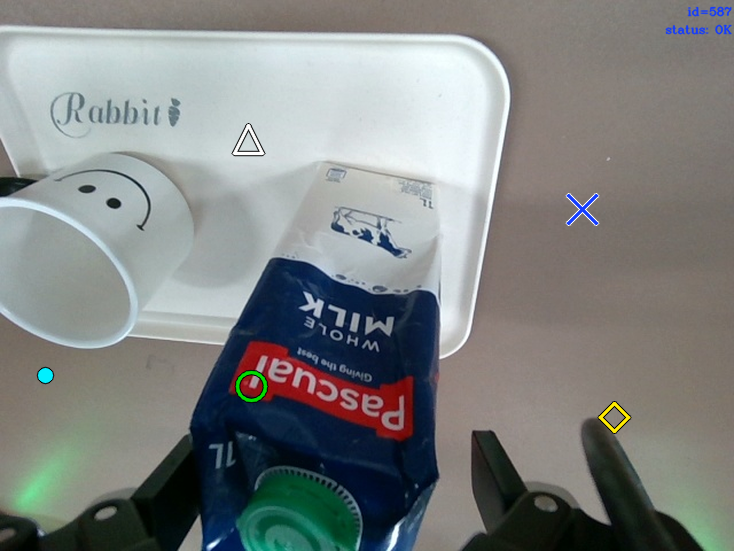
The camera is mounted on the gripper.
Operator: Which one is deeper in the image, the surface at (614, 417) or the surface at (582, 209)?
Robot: surface at (614, 417)
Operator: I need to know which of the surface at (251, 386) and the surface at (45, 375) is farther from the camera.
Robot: surface at (45, 375)
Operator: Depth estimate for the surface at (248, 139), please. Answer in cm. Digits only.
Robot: 26.7
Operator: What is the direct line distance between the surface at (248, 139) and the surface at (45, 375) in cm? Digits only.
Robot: 32.7
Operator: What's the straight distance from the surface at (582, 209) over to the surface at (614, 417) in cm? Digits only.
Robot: 19.7
